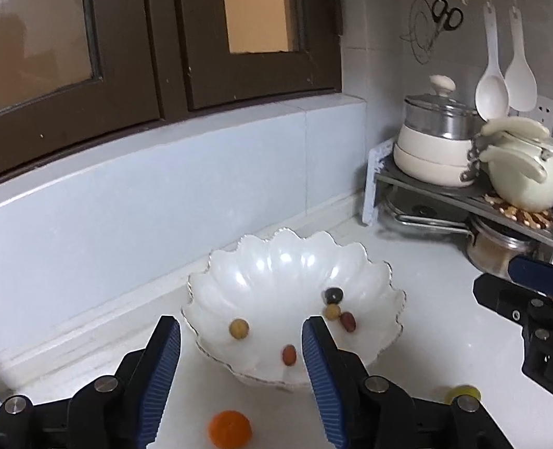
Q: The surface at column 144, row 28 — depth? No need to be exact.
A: About 14 inches
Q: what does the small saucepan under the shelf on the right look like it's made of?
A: shiny metal, probably stainless steel
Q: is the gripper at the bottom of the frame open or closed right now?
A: It's open, with a wide gap between the two dark fingers.
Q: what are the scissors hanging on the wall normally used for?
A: cutting things
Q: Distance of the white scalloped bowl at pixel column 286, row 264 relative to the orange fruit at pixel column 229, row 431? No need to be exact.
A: About 11 inches
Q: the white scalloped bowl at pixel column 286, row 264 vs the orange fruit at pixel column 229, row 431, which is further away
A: The white scalloped bowl
